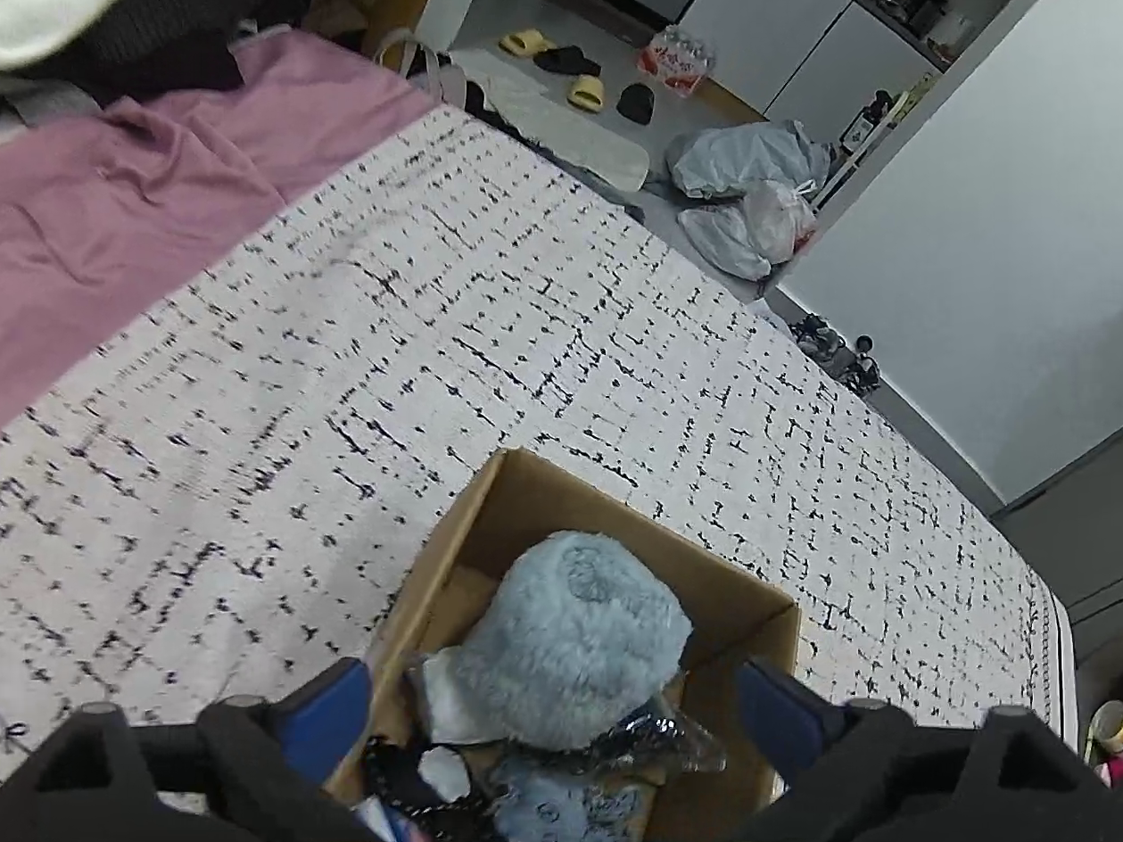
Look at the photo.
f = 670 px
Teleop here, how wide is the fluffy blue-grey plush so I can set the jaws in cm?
8.4 cm
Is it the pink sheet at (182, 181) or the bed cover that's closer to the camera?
the bed cover
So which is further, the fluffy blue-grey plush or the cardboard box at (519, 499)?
the cardboard box
